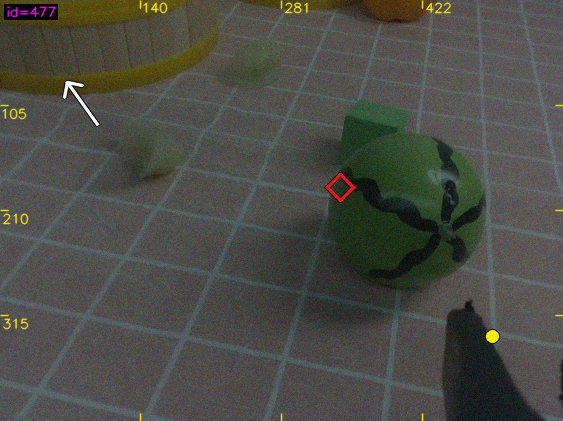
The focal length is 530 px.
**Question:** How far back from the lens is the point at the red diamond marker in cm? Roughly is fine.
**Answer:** 25

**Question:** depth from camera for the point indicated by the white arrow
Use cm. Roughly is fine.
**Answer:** 41

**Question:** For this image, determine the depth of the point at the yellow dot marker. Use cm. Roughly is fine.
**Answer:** 25

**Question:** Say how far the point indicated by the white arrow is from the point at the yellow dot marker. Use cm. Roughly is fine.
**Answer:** 34

